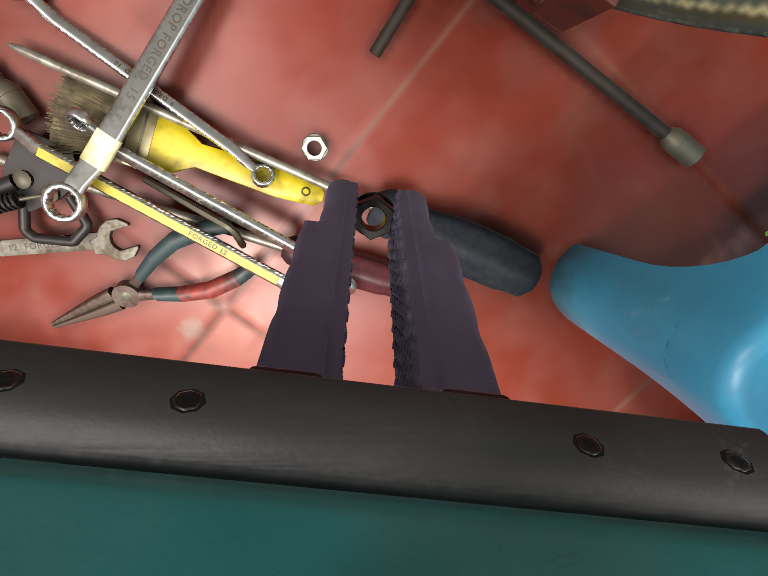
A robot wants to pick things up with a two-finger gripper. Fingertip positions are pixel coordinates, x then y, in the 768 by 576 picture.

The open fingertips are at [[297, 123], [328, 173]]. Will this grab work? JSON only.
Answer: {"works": true}

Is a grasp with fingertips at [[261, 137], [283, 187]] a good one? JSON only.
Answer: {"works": false, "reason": "misses"}

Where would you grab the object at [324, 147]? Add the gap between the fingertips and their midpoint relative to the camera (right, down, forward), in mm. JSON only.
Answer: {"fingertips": [[295, 125], [335, 168]], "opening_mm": 38, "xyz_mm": [-46, -94, 343]}

